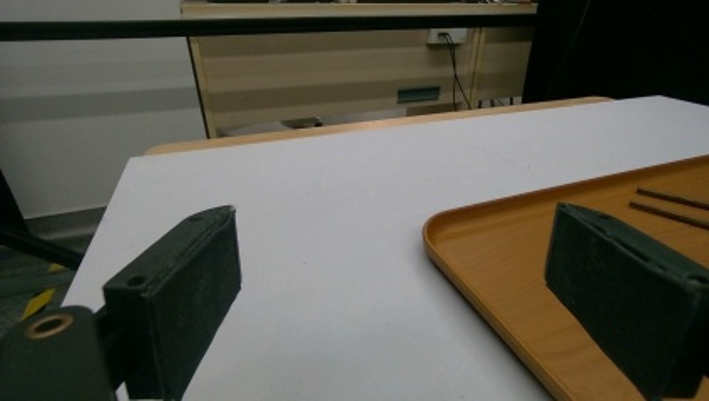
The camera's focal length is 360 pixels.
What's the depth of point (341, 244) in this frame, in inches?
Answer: Around 9.5 inches
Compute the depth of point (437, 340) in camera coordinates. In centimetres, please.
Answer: Around 17.4 centimetres
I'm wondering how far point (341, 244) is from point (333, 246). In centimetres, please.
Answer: Around 0.6 centimetres
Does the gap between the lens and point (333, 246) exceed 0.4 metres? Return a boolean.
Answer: False
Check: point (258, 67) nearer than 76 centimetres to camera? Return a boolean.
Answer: False
